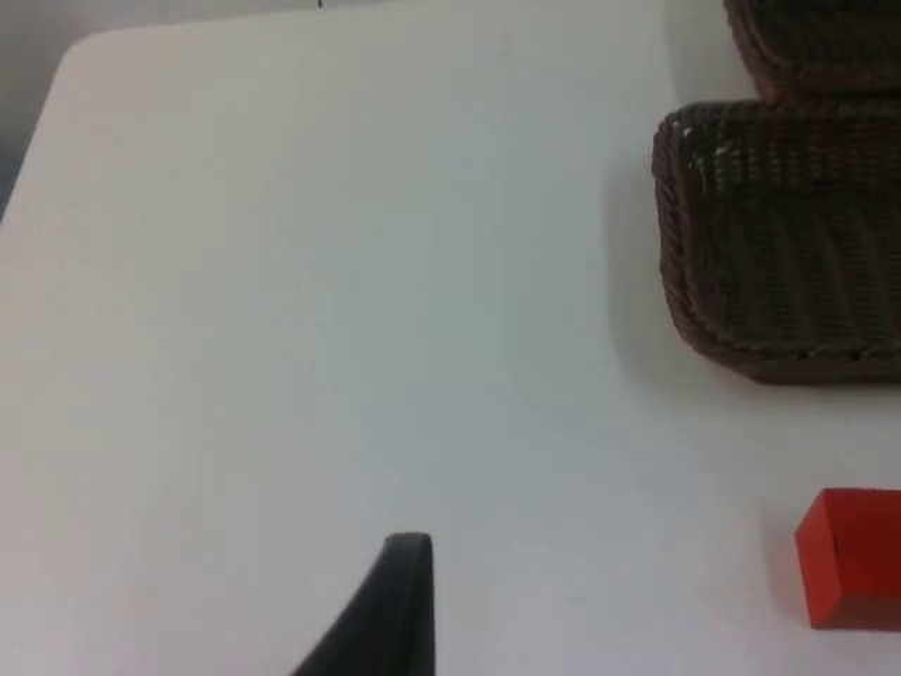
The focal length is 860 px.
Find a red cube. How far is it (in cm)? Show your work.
Location: (852, 556)
Edge pixels: (848, 489), (848, 628)
Span in the image = 628 - 489 = 139 px
True span ~ 6.2 cm
Distance from the camera = focal length * true span / span in the image = 860 * 6.2 / 139 = 38.4 cm
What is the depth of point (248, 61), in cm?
68.8
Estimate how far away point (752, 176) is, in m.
0.533
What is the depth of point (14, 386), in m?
0.512
